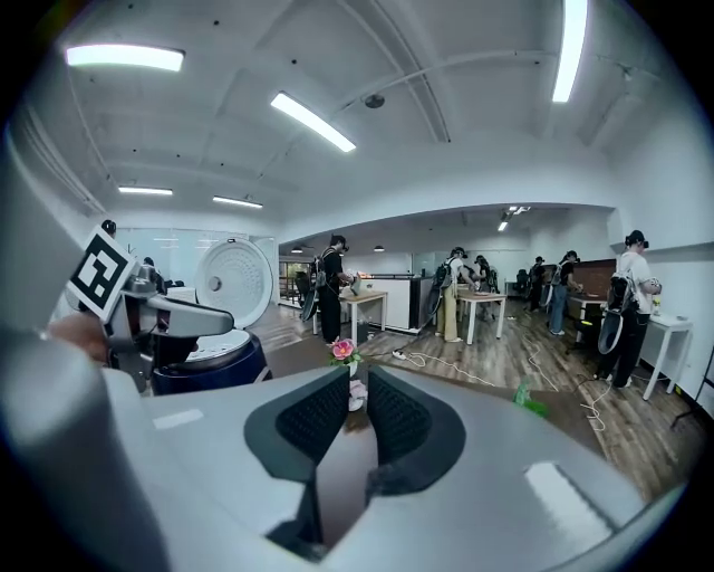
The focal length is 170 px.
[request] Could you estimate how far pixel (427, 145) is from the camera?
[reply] 230 cm
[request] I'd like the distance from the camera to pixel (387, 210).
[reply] 294 cm
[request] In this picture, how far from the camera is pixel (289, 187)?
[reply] 416 cm
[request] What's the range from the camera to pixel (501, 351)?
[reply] 185 cm
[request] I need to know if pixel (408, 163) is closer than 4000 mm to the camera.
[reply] yes
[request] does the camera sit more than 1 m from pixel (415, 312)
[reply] yes
